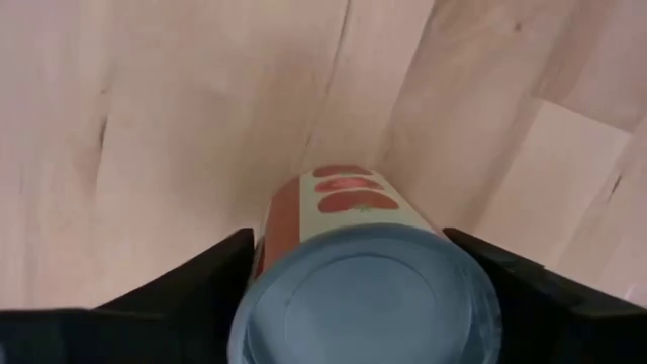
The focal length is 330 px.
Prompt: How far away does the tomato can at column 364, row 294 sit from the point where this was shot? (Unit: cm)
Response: 7.6 cm

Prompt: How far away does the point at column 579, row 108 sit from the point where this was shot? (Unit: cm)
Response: 11.8 cm

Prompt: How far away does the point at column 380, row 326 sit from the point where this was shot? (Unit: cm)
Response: 7.9 cm

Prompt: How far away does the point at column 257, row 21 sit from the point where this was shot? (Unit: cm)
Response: 10.2 cm

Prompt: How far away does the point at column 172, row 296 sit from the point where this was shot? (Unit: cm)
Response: 6.2 cm

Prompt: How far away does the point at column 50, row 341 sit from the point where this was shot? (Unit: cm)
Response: 3.6 cm

